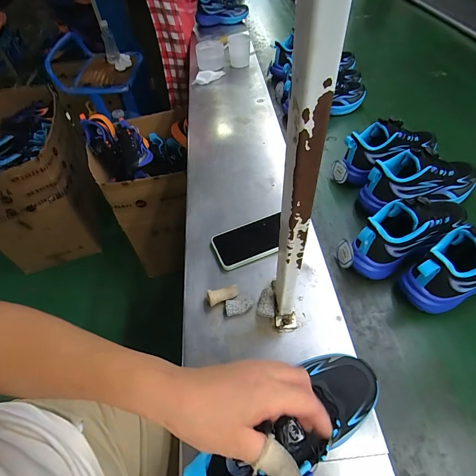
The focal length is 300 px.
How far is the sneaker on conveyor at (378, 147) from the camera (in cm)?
63.0
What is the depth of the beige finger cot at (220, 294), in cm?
46.8
